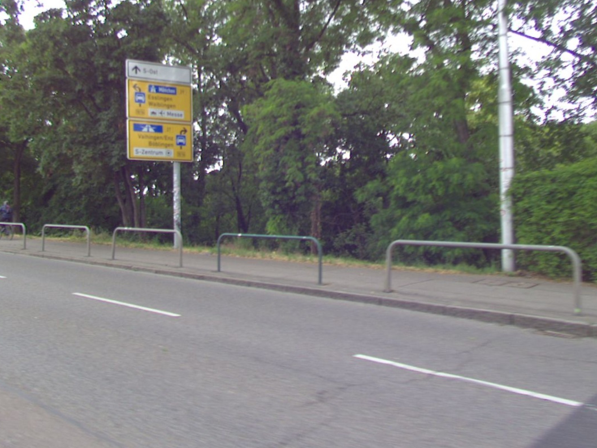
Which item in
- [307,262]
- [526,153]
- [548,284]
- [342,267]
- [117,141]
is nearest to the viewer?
[548,284]

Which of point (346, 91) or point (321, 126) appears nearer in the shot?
point (321, 126)

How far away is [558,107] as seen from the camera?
1807 cm

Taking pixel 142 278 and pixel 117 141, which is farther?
pixel 117 141

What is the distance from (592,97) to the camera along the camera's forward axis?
15782 millimetres

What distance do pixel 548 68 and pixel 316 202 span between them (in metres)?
7.73

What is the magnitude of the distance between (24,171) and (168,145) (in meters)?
20.2

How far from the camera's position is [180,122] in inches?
830

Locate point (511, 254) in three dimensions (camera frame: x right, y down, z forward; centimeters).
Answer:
(462, 64, 1267)

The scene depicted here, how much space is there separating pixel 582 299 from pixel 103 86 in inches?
725

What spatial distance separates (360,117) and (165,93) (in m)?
10.7

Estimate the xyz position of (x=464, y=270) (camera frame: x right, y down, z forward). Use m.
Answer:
(3.61, 0.97, 12.62)

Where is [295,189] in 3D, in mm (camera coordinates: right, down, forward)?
(-121, -1021, 17048)

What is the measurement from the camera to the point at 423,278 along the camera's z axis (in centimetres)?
1136

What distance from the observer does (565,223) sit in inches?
467

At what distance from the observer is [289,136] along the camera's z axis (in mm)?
17425

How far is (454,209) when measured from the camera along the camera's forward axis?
14219 millimetres

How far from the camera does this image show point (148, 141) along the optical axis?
59.9 feet

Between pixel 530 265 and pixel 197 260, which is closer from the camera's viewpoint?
pixel 530 265

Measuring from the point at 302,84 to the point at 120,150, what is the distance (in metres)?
7.53

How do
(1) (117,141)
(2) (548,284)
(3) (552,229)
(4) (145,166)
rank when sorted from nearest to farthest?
(2) (548,284)
(3) (552,229)
(1) (117,141)
(4) (145,166)

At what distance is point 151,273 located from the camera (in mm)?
13467

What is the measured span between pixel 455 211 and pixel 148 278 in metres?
7.56
